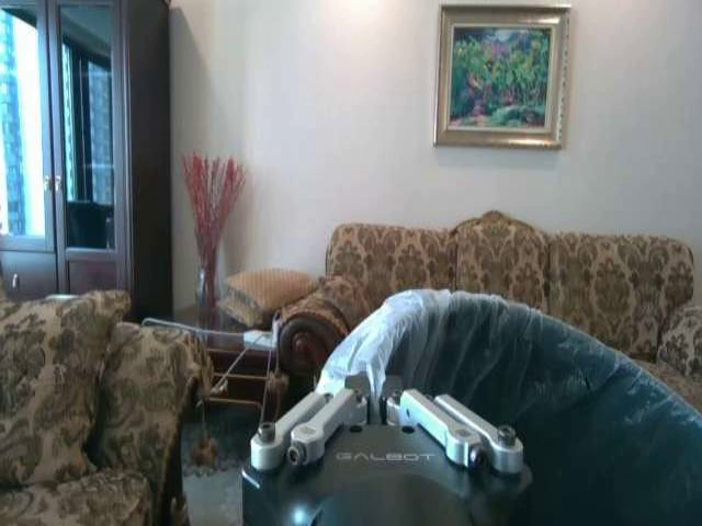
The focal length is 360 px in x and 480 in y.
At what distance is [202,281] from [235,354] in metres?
0.792

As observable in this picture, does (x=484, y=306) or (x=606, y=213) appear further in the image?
(x=606, y=213)

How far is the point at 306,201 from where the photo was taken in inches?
94.05

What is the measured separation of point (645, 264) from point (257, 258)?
2318mm

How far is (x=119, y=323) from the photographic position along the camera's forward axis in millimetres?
1080

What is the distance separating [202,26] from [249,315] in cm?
157.1

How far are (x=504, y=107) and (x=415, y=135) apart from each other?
0.576 meters

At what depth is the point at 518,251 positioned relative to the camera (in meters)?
2.034

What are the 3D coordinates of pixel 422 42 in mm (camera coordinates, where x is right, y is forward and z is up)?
(432, 2286, 1065)

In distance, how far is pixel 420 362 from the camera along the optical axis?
0.791 feet

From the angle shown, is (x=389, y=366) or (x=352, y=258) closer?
(x=389, y=366)

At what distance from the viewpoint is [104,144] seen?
2089 millimetres

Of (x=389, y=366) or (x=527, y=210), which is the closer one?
(x=389, y=366)

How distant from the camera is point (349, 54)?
7.635 ft

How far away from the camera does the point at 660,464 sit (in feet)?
0.724

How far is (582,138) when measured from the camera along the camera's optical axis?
2.247 metres

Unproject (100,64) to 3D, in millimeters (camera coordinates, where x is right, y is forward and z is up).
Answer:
(-1489, 2066, 869)
